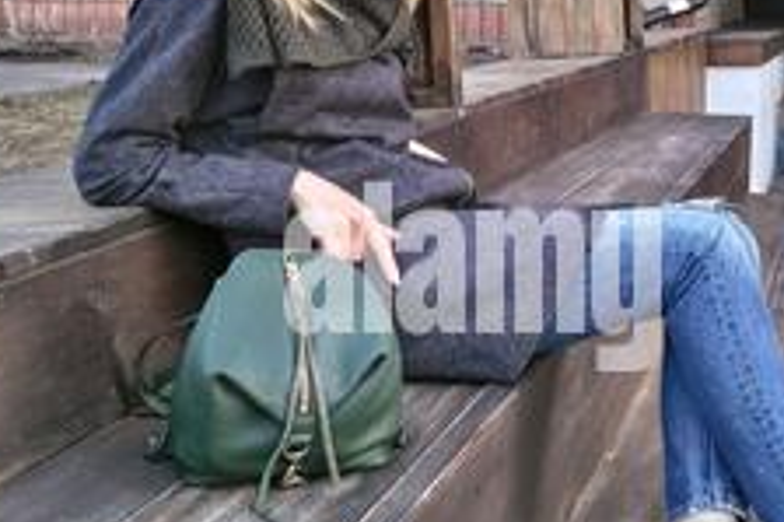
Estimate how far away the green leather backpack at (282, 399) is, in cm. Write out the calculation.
Opposite edges: (272, 248), (272, 518)
Physical span ≈ 29.3 cm
Span in the image = 518 − 248 = 270 px
Focal length ≈ 1830 px
Depth = focal length × physical span / span in the image = 1830 × 29.3 / 270 = 198.6 cm
